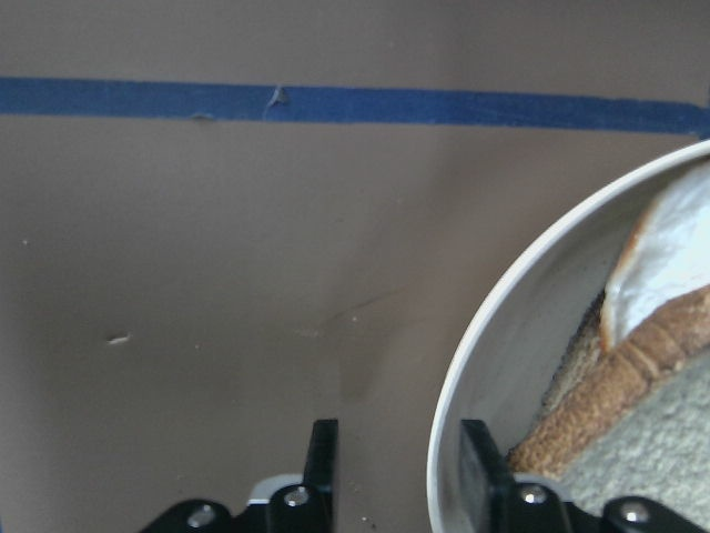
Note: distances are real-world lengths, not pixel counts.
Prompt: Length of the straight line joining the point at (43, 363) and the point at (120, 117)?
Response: Close to 82mm.

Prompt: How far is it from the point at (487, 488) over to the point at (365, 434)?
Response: About 69mm apart.

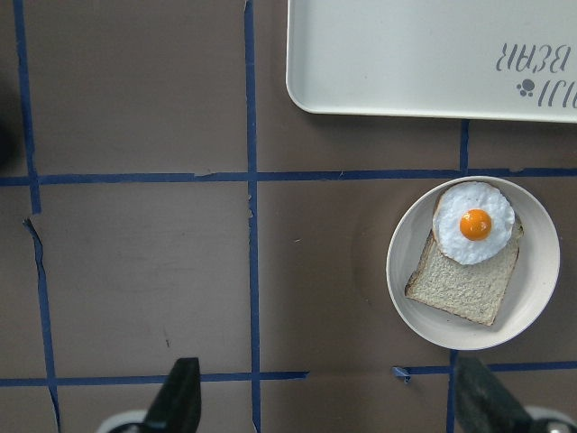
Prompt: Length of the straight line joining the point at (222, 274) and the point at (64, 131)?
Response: Close to 232mm.

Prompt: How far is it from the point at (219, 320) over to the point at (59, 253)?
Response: About 196mm apart.

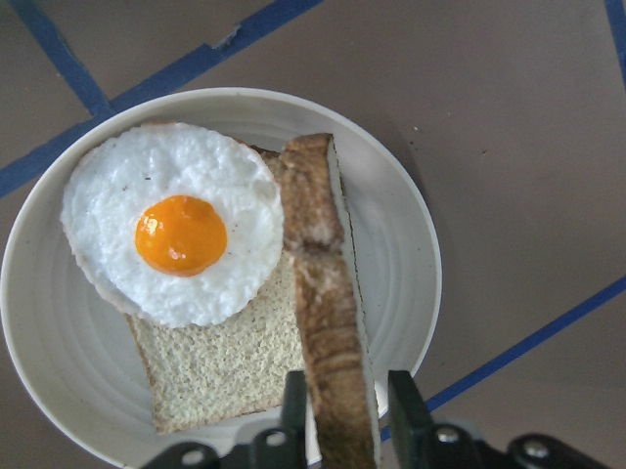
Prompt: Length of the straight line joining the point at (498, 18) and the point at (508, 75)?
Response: Close to 28mm.

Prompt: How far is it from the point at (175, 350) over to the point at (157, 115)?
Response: About 108mm apart.

